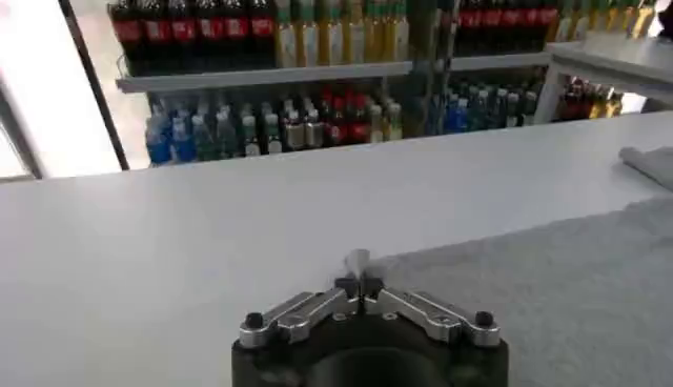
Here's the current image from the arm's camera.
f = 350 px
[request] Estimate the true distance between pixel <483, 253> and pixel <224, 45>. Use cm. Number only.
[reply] 99.3
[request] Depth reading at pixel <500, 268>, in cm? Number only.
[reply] 24.1
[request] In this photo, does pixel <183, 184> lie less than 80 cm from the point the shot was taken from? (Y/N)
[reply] Y.
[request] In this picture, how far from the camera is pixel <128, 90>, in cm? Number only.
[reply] 98.7
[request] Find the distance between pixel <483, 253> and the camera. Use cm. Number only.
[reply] 25.4
